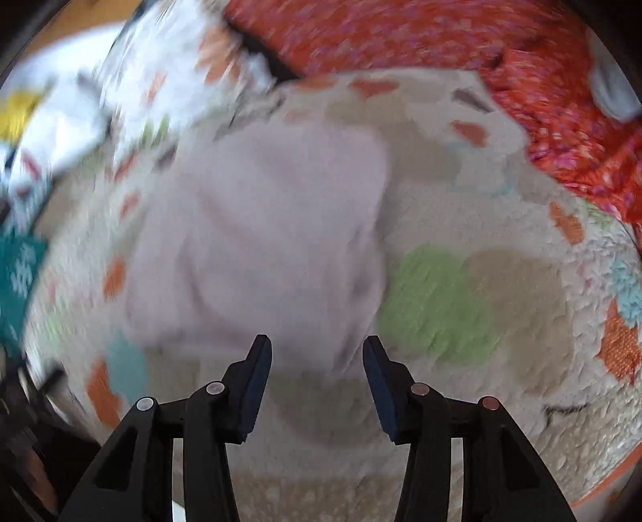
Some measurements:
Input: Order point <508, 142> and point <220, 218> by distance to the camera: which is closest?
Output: point <220, 218>
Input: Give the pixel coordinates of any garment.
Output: <261, 241>
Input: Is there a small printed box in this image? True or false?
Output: False.
